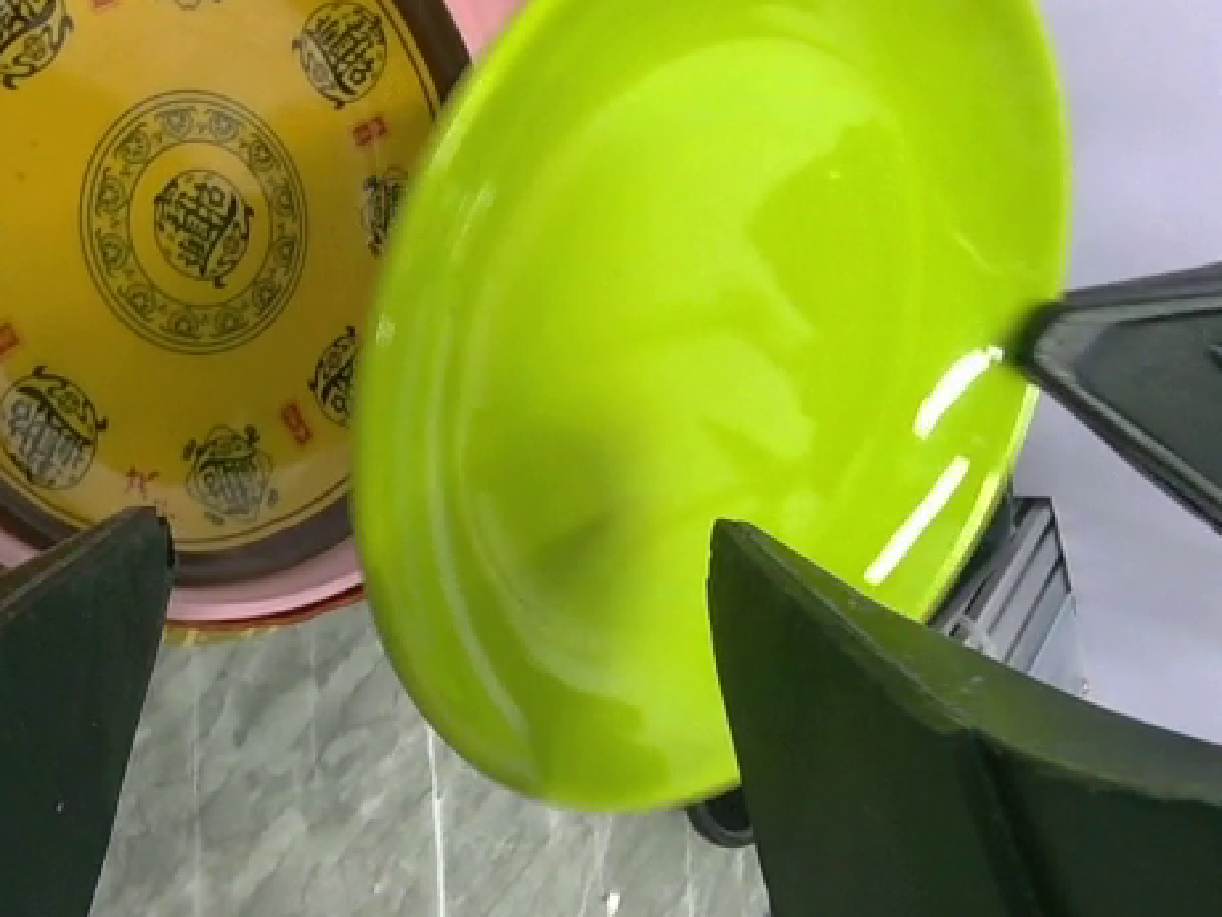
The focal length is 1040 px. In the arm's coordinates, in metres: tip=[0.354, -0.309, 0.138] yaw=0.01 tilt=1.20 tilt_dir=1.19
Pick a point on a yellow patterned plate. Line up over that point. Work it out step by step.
Yellow patterned plate: at (155, 70)
Spot straight below the gripper: (437, 538)
Offset right in the picture ≈ -0.012 m
Offset up in the picture ≈ 0.094 m
Picture right, in the arm's axes = (cos(yaw), sin(yaw)) = (cos(0.01), sin(0.01)) = (1.000, 0.010)
Picture up, in the arm's axes = (-sin(yaw), cos(yaw)) = (-0.010, 1.000)
Move = offset right · picture right + offset up · picture up = -0.012 · (1.000, 0.010) + 0.094 · (-0.010, 1.000) = (-0.013, 0.094) m
New position = tip + move = (0.354, -0.309) + (-0.013, 0.094) = (0.341, -0.215) m
Distance to move = √((-0.013)² + 0.094²) = 0.095 m
Already lined up (within 0.02 m)? 0.095 ≥ 0.02, so no
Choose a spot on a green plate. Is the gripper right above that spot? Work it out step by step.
Green plate: at (732, 229)
Spot straight below the gripper: (437, 538)
Offset right in the picture ≈ 0.045 m
Offset up in the picture ≈ 0.052 m
Picture right, in the arm's axes = (cos(yaw), sin(yaw)) = (cos(0.01), sin(0.01)) = (1.000, 0.010)
Picture up, in the arm's axes = (-sin(yaw), cos(yaw)) = (-0.010, 1.000)
Move = offset right · picture right + offset up · picture up = 0.045 · (1.000, 0.010) + 0.052 · (-0.010, 1.000) = (0.044, 0.052) m
New position = tip + move = (0.354, -0.309) + (0.044, 0.052) = (0.398, -0.257) m
Distance to move = √(0.044² + 0.052²) = 0.068 m
Lined up (within 0.02 m)? 0.068 ≥ 0.02, so no
